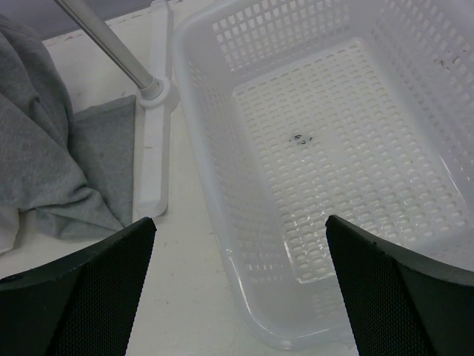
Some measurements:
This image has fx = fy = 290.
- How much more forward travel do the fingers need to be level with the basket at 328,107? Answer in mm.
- That'd be 220 millimeters.
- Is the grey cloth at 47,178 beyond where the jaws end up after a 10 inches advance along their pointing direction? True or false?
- false
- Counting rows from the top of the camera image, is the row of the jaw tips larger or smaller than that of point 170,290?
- The row number is smaller for the jaw tips.
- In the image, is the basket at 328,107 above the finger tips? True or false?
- True.
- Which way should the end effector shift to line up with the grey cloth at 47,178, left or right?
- Left!
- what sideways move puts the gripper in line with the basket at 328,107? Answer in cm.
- Best guess: 10.7 centimeters right.
